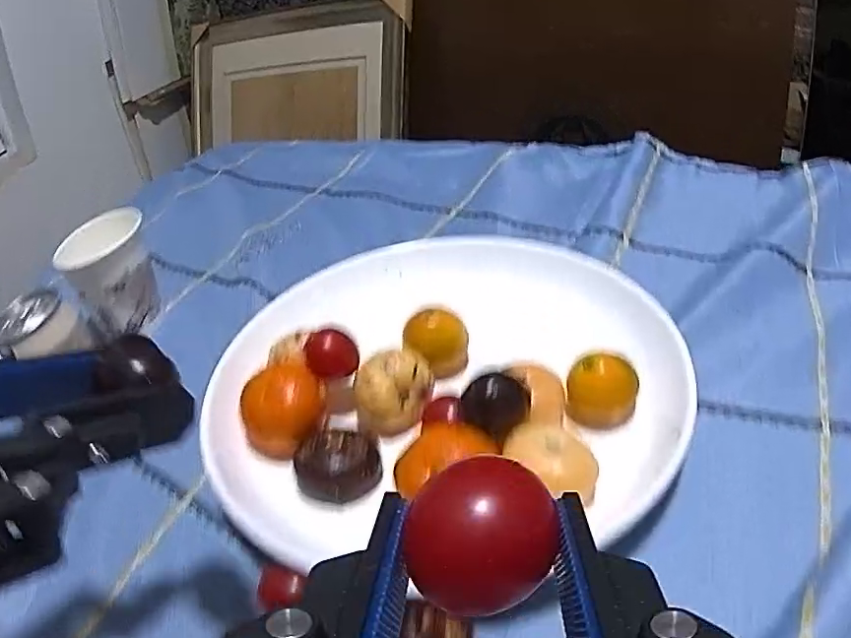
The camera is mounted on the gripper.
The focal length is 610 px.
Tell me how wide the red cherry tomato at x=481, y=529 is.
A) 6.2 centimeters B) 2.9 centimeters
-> B
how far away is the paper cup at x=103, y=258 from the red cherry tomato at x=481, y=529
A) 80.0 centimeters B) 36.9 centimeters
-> B
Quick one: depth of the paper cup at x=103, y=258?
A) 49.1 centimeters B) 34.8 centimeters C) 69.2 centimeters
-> B
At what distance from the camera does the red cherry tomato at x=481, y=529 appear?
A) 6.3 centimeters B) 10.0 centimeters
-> B
